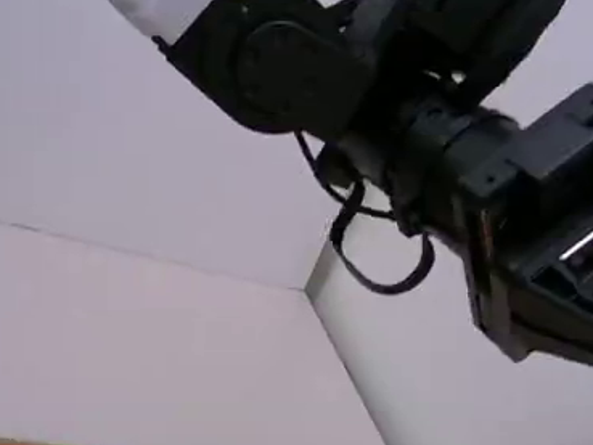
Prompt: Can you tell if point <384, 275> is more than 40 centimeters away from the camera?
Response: yes

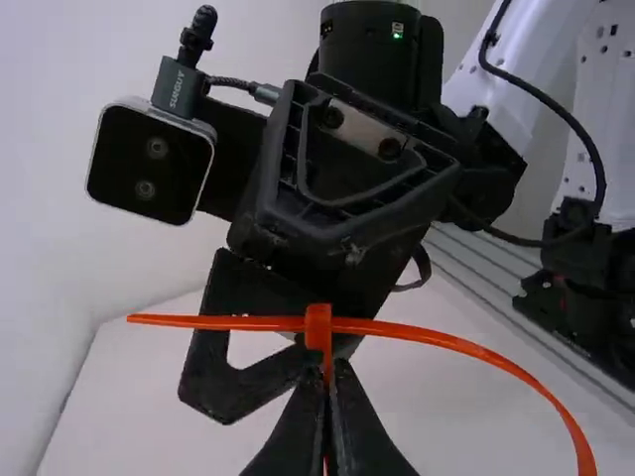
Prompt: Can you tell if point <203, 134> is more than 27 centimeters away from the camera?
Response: no

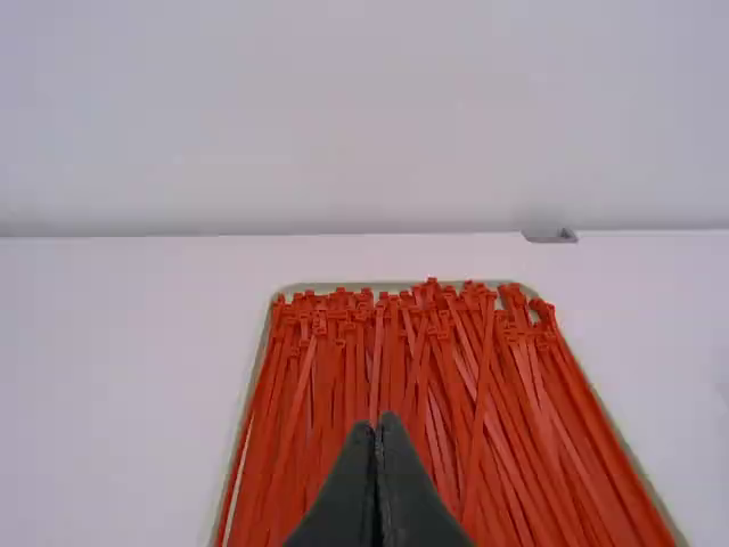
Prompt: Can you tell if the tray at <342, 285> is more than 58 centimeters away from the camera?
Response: no

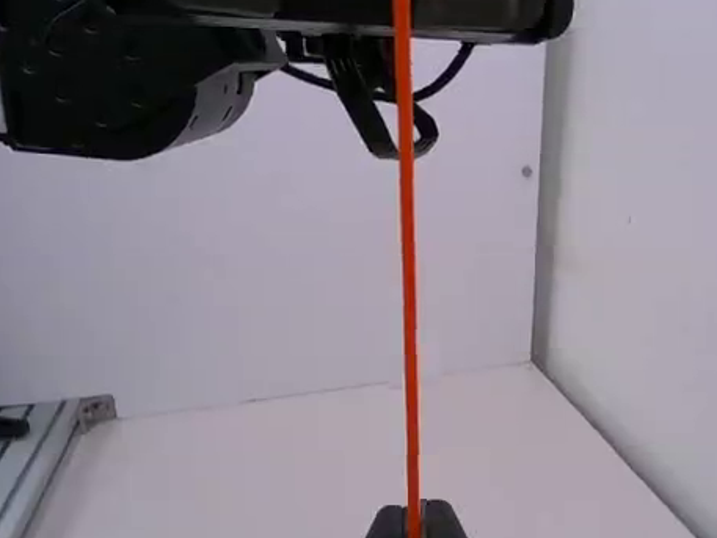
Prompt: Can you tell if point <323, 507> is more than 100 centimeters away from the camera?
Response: no

